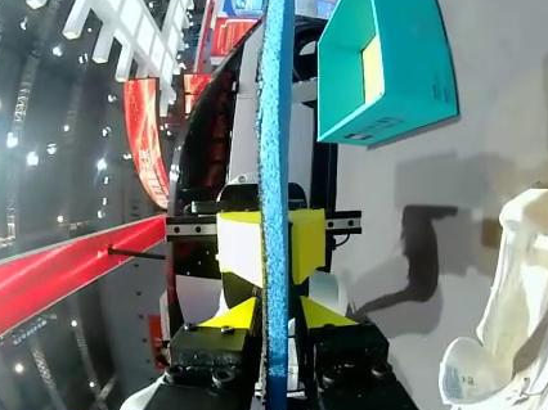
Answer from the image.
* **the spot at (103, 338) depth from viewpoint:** 5587 mm
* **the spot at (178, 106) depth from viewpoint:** 6029 mm
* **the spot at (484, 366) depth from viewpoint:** 146 mm
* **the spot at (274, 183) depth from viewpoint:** 70 mm
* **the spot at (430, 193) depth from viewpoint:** 417 mm
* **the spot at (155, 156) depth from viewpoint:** 5961 mm
